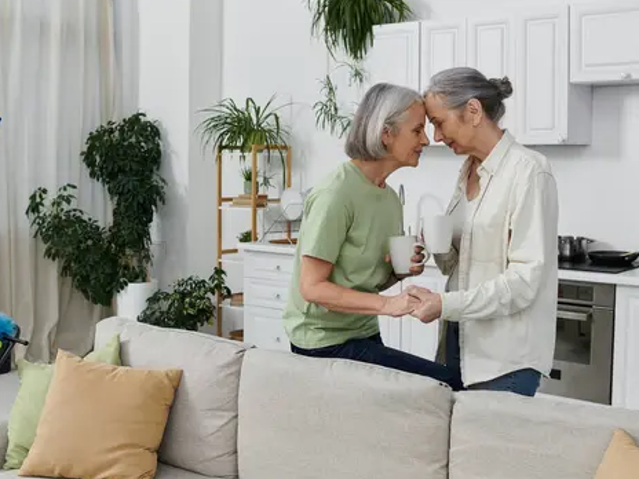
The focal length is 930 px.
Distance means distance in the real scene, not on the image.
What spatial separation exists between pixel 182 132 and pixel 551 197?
424cm

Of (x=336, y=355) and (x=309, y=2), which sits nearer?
(x=336, y=355)

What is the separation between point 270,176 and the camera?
6.24m

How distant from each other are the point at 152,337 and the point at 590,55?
8.77 ft

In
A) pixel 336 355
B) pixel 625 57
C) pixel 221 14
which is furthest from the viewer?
pixel 221 14

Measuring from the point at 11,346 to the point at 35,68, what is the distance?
3.44m

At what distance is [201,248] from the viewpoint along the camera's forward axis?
641cm

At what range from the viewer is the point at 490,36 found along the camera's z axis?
483 cm

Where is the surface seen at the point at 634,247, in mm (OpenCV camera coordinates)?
(1637, 40, 4862)

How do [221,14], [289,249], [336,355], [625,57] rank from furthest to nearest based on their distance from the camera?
1. [221,14]
2. [289,249]
3. [625,57]
4. [336,355]

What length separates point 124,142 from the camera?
6.14 meters

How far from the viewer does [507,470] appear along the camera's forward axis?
7.31 feet

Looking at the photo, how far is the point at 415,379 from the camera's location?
2.44 m

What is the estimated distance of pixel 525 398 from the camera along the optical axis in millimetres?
2291

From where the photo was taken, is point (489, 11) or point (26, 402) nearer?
point (26, 402)

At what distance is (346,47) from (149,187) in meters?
1.62

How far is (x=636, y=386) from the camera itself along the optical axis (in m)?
4.29

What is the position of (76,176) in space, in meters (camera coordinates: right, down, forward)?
(-1.65, -0.43, 6.27)

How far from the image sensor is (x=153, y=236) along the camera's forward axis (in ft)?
21.4

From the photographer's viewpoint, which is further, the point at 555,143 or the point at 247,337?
the point at 247,337

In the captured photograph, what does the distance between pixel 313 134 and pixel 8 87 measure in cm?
196

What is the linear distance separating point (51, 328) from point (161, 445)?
3484 millimetres

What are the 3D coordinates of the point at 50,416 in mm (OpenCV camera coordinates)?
(-814, 535, 2783)
